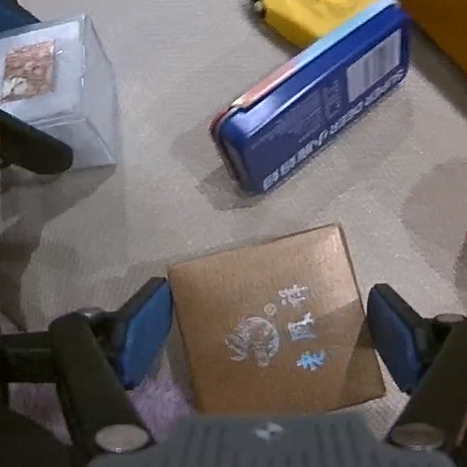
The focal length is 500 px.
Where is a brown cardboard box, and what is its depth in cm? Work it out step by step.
Pixel: (276, 321)
Endpoints: (182, 353), (363, 309)
Apparent span = sqrt((363 - 182)^2 + (353 - 309)^2) = 186 px
Real span ≈ 4.9 cm
Distance from the camera = focal length * real span / apparent span = 500 * 4.9 / 186 = 13.2 cm
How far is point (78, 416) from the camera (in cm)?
6.1
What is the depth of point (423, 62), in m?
0.205
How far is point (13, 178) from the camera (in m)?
0.185
